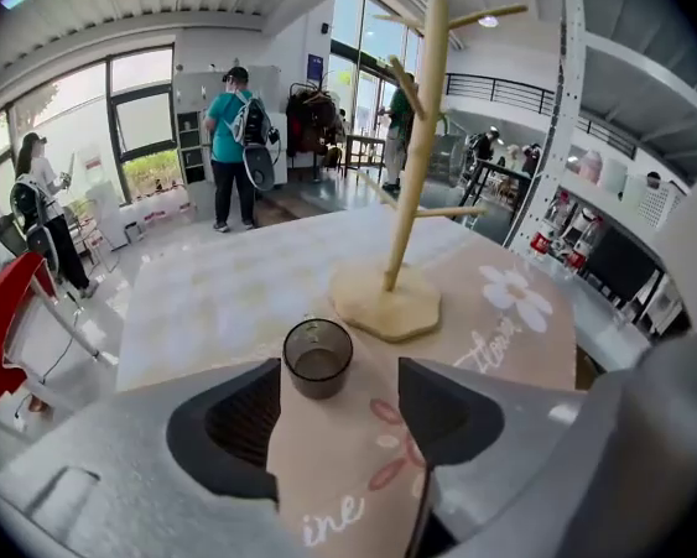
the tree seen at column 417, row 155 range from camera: 5.7 in
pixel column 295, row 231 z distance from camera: 14.7 in
